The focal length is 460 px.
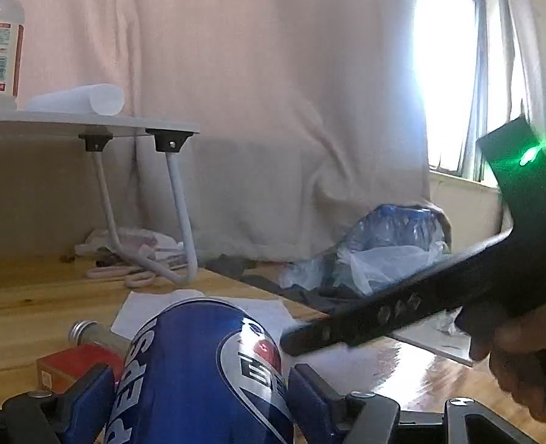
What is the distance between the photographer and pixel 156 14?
0.77 metres

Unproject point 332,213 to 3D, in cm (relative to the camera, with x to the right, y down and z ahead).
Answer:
(13.5, -2.0, 102.6)

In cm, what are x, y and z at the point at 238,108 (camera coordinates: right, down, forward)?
(-6.4, -22.8, 89.7)

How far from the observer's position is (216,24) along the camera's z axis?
0.85 metres

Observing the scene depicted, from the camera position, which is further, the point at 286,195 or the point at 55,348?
the point at 286,195

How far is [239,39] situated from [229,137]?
215mm

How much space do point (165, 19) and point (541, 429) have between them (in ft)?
2.74

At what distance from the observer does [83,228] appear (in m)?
0.71

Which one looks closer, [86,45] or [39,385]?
[39,385]

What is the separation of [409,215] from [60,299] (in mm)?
661

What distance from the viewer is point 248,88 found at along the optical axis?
0.91 meters

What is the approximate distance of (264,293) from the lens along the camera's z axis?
0.59m

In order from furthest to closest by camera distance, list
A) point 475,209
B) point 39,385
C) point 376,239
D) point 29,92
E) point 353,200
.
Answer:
point 475,209, point 353,200, point 376,239, point 29,92, point 39,385

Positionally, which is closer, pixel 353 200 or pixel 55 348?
pixel 55 348

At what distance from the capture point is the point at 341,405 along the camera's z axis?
4.20 inches

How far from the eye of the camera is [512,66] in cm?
211.5

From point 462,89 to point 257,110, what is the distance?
4.683 ft

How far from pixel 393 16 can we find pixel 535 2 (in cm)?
167.7

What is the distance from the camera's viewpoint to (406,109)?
4.098 ft

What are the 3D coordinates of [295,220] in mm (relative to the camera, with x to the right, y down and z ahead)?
(48, -4, 974)

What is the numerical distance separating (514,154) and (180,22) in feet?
2.46

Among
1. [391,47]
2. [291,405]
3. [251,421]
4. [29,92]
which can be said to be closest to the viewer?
[251,421]

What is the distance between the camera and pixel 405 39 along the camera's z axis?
1.24m
